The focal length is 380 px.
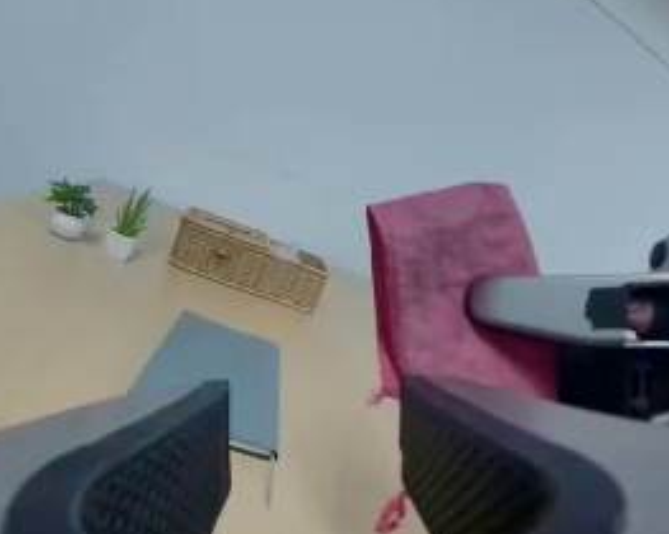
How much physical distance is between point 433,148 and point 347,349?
34.56 inches

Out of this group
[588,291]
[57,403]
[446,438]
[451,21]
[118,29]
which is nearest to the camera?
[446,438]

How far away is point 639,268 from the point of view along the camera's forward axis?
163.2cm

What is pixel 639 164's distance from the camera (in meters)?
1.477

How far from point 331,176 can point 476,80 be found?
2.123 feet

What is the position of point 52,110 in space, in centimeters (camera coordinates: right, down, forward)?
(-95.7, -49.0, 102.6)

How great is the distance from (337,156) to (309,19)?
0.478 m

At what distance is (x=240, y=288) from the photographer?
0.739 meters

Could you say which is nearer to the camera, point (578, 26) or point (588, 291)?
point (588, 291)

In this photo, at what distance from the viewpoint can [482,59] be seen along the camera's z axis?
122.0 cm

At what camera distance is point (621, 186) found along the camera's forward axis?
58.53 inches

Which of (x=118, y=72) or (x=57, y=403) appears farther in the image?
(x=118, y=72)

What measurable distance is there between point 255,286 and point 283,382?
275mm

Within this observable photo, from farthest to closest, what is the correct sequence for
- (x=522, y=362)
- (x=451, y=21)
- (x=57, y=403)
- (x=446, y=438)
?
(x=451, y=21), (x=57, y=403), (x=522, y=362), (x=446, y=438)

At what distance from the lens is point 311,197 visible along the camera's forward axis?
4.149ft

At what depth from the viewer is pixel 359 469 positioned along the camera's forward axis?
15.93 inches

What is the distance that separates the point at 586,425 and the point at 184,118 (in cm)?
127.8

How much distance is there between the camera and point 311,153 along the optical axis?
1.221 meters

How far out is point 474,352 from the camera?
0.653 ft

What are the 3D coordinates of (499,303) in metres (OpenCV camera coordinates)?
(0.083, 0.020, 0.189)

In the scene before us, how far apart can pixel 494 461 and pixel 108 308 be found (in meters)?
0.513

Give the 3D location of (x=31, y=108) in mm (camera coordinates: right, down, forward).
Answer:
(-1038, -499, 1008)

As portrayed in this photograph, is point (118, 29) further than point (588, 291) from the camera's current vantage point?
Yes
